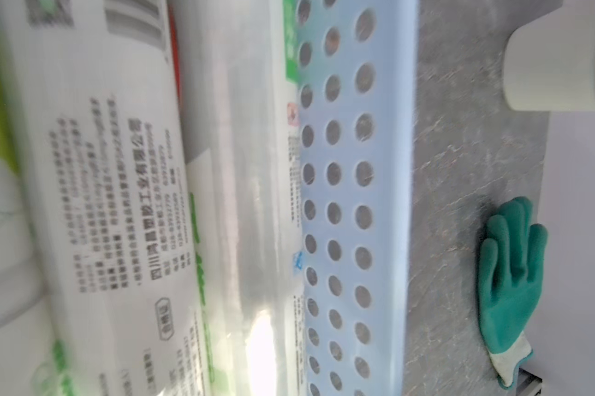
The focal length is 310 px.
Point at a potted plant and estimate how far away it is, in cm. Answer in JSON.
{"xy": [594, 57], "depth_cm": 22.0}
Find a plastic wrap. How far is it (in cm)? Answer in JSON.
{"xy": [231, 8], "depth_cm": 9.4}
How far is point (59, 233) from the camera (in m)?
0.09
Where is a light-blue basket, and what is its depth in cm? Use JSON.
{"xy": [358, 8], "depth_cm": 10.1}
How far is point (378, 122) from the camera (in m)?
0.10
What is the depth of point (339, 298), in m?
0.13
